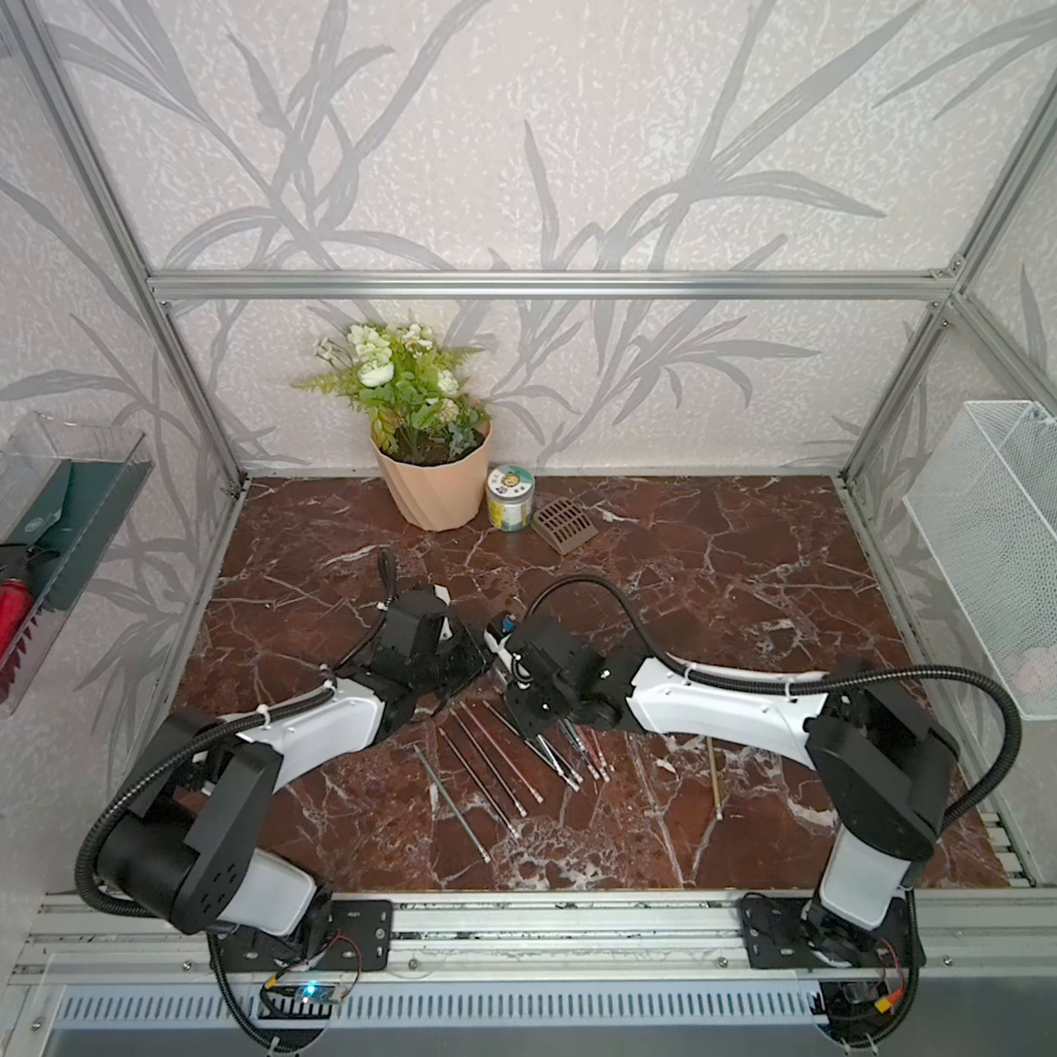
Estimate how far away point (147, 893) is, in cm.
43.5
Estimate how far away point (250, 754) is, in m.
0.465
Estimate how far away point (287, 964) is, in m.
0.712
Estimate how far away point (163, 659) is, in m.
1.038
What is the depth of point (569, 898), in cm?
78.4
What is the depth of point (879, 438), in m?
1.178
